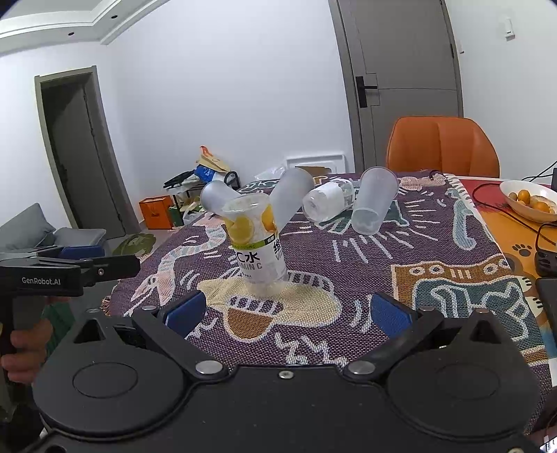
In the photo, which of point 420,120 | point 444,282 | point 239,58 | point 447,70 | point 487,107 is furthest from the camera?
point 239,58

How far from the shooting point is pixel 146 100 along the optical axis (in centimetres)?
201.8

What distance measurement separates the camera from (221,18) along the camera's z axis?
59.86 inches

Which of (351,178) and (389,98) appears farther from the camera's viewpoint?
(389,98)

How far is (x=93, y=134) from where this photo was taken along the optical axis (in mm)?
2114

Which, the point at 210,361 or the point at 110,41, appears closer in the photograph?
the point at 210,361

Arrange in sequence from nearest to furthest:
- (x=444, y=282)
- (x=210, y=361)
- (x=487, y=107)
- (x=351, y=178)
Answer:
(x=210, y=361), (x=444, y=282), (x=351, y=178), (x=487, y=107)

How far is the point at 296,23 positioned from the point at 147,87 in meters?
1.497

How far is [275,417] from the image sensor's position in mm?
41

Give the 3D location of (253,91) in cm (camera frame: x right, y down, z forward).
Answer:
(-25.4, -108.6, 180.2)

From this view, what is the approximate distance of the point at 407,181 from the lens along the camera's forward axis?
60.5 centimetres

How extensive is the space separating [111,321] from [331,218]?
1.498 feet

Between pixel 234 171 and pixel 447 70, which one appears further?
pixel 234 171

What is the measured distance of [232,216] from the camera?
11.47 inches

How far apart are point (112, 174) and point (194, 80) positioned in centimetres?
137.7

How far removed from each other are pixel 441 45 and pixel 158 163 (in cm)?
270.6

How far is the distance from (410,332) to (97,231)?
1.853 metres

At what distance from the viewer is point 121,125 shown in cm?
220.9

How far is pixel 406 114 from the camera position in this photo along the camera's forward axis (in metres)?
1.565

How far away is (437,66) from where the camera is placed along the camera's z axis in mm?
1311

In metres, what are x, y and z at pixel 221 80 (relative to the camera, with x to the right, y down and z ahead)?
(-0.518, -1.219, 1.800)

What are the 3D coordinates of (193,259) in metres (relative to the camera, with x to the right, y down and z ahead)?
(-0.171, 0.051, 0.457)

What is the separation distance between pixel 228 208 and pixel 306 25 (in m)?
1.864
